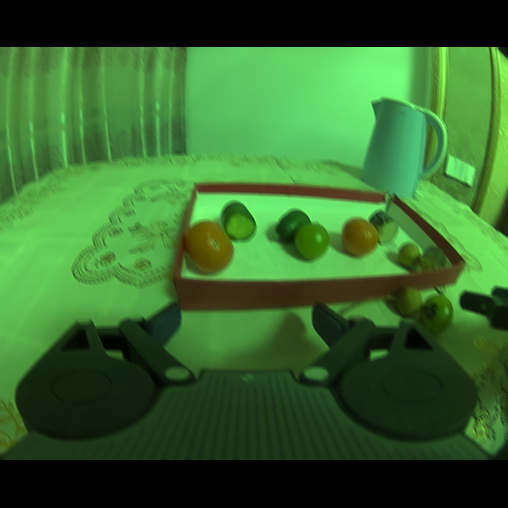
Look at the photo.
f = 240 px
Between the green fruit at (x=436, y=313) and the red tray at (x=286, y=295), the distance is 13.4 centimeters.
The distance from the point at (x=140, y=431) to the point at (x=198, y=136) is 135.2 centimeters.
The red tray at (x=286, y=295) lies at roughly 16.5 centimeters from the camera.
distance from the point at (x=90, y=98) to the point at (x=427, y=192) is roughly 124.1 centimeters
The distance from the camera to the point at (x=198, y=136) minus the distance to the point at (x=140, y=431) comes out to 115.2 centimeters.
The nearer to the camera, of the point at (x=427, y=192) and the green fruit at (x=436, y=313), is the green fruit at (x=436, y=313).
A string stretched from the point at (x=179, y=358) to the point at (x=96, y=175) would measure 48.9 centimeters.
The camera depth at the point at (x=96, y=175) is 44.1 centimeters.
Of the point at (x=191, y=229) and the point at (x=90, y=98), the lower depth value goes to the point at (x=191, y=229).
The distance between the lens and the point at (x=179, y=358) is 13.5 centimeters.
